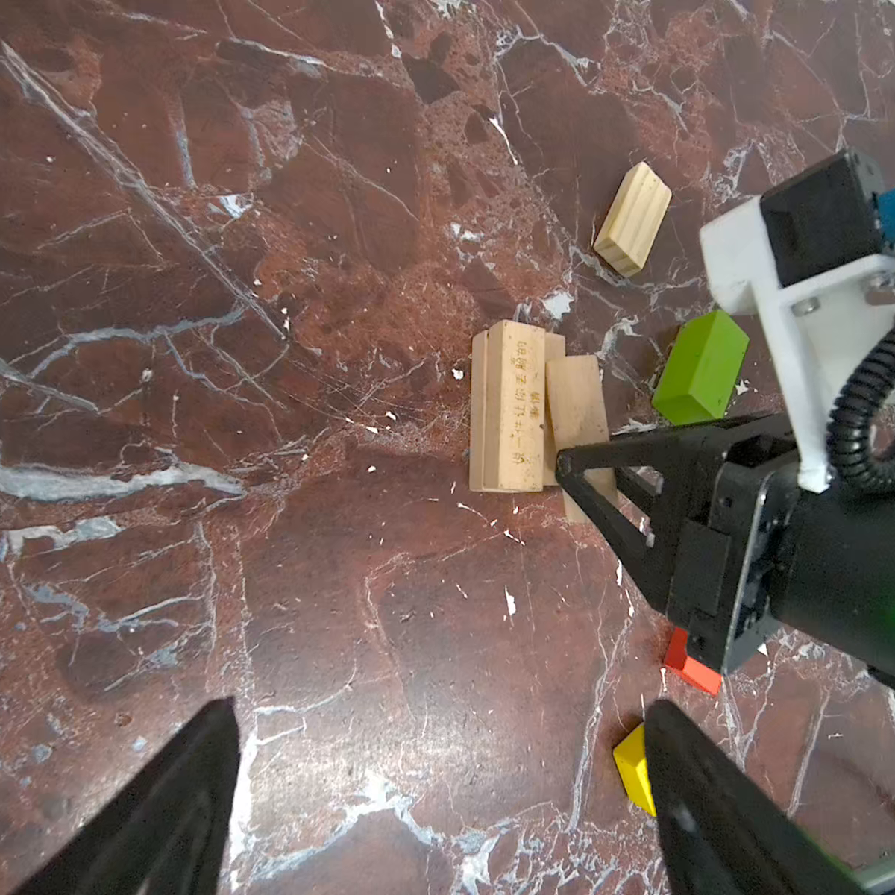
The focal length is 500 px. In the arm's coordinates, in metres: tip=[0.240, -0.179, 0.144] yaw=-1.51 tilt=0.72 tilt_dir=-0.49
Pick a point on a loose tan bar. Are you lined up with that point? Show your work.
Loose tan bar: at (631, 218)
Going straight down, the gripper lands at: (306, 612)
Gap right in the image ≈ 0.179 m
Gap up in the image ≈ 0.204 m
Image right, in the arm's axes = (cos(yaw), sin(yaw)) = (cos(-1.51), sin(-1.51)) = (0.061, -0.998)
Image up, in the arm's axes = (-sin(yaw), cos(yaw)) = (0.998, 0.061)
Move = gap right × image right + gap up × image up = 0.179 × (0.061, -0.998) + 0.204 × (0.998, 0.061) = (0.215, -0.166) m
New position = tip + move = (0.240, -0.179) + (0.215, -0.166) = (0.455, -0.345) m
Length of the move = √(0.215² + (-0.166)²) = 0.272 m
Lined up (within 0.02 m)? 0.272 ≥ 0.02, so no
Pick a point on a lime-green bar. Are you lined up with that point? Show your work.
Lime-green bar: at (700, 368)
Going straight down, the gripper lands at: (306, 612)
Gap right in the image ≈ 0.215 m
Gap up in the image ≈ 0.119 m
Image right, in the arm's axes = (cos(yaw), sin(yaw)) = (cos(-1.51), sin(-1.51)) = (0.061, -0.998)
Image up, in the arm's axes = (-sin(yaw), cos(yaw)) = (0.998, 0.061)
Move = gap right × image right + gap up × image up = 0.215 × (0.061, -0.998) + 0.119 × (0.998, 0.061) = (0.132, -0.207) m
New position = tip + move = (0.240, -0.179) + (0.132, -0.207) = (0.372, -0.386) m
Length of the move = √(0.132² + (-0.207)²) = 0.246 m
Lined up (within 0.02 m)? 0.246 ≥ 0.02, so no
